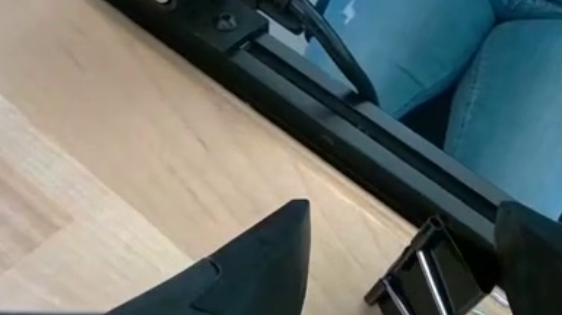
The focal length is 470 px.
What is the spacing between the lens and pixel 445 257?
109 millimetres

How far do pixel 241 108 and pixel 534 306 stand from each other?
0.348ft

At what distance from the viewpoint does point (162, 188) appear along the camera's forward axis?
5.55 inches

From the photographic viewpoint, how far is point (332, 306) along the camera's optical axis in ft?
0.406

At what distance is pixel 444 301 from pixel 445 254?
11 millimetres

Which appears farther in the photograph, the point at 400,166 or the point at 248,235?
the point at 400,166

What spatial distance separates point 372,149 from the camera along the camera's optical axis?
0.145 metres

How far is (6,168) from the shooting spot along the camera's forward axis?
0.468 ft

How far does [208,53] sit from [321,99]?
4.2 cm

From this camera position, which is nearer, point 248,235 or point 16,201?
point 248,235

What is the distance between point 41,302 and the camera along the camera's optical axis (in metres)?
0.123

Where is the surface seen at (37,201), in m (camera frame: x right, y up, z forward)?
(-0.065, -0.012, 0.137)

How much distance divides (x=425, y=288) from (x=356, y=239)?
0.092ft

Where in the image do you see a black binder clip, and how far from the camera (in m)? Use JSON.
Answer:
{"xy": [425, 304], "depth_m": 0.111}

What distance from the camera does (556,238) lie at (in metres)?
0.078

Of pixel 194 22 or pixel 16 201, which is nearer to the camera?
pixel 16 201

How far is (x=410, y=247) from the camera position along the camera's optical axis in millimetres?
115

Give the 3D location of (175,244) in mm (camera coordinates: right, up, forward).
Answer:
(-27, -23, 132)
